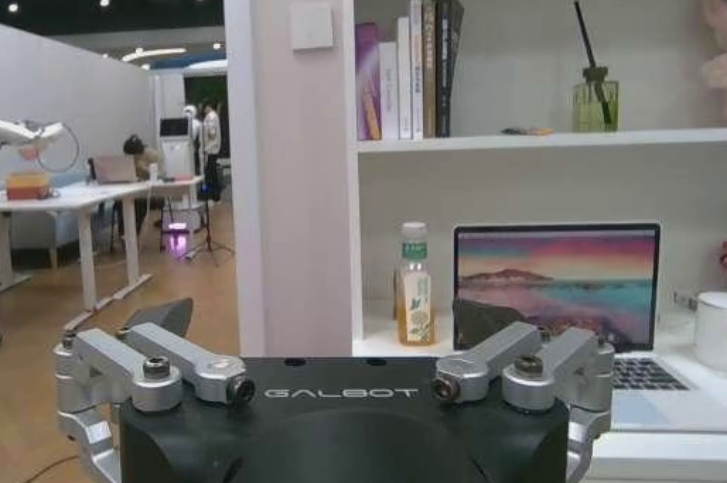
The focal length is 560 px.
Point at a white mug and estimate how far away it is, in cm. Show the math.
Location: (719, 321)
Opposite edges: (719, 293), (719, 369)
Size in the image = 369 - 293 = 76 px
Real size: about 11.0 cm
Distance = focal length * real size / size in the image = 560 * 11.0 / 76 = 81.1 cm
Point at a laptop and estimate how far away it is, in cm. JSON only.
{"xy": [557, 278], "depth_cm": 84.1}
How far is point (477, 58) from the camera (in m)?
1.129
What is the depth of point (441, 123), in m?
0.964
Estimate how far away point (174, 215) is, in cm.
559.6
